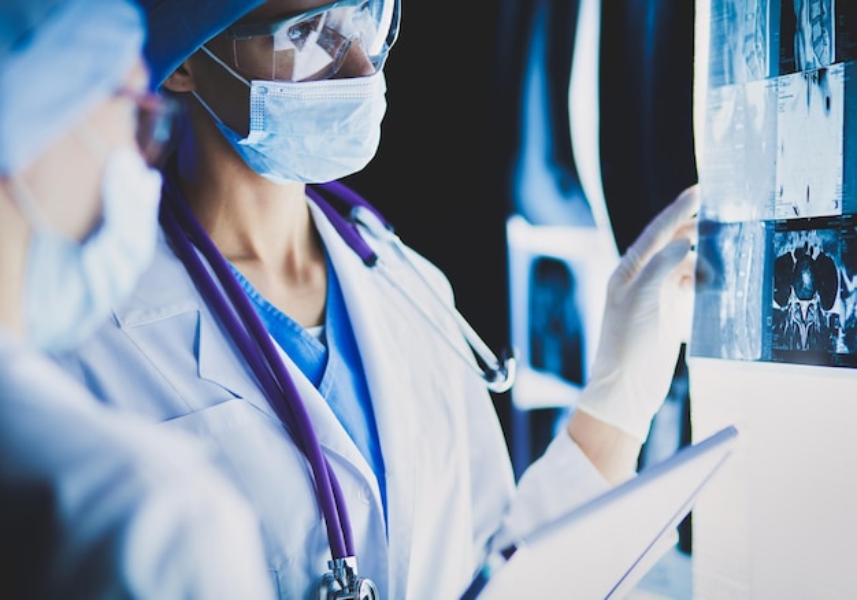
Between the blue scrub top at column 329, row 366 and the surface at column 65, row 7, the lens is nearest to the surface at column 65, row 7.
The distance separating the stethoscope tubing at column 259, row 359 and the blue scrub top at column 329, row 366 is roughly 98 millimetres.
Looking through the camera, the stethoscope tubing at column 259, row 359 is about 1035 millimetres away.
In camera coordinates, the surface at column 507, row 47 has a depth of 1520 millimetres.
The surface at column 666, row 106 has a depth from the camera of 1303 millimetres.
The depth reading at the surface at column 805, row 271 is 1045 millimetres.
